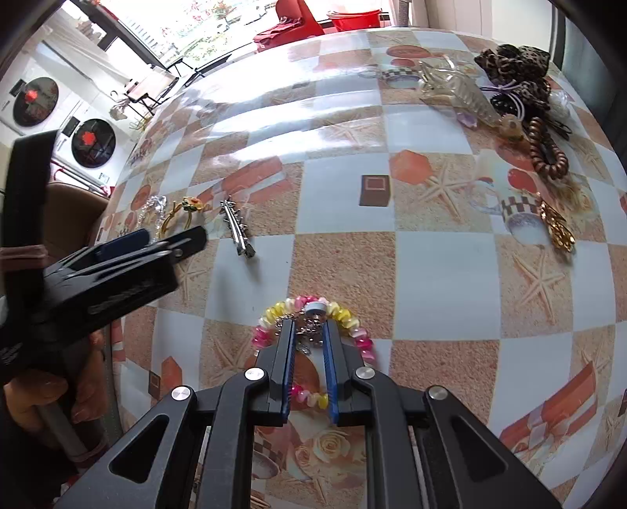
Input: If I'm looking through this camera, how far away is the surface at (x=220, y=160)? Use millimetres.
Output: Seen from the camera, the surface at (x=220, y=160) lies at a depth of 219 millimetres.
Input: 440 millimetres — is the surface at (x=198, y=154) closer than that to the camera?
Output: Yes.
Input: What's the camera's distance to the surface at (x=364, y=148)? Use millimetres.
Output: From the lens, the surface at (x=364, y=148) is about 164 millimetres away.
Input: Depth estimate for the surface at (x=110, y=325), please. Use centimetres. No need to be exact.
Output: The surface at (x=110, y=325) sits 22 centimetres from the camera.
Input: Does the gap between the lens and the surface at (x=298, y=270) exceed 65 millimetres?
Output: Yes.
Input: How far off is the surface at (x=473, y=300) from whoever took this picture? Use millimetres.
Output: From where the picture was taken, the surface at (x=473, y=300) is about 113 millimetres away.
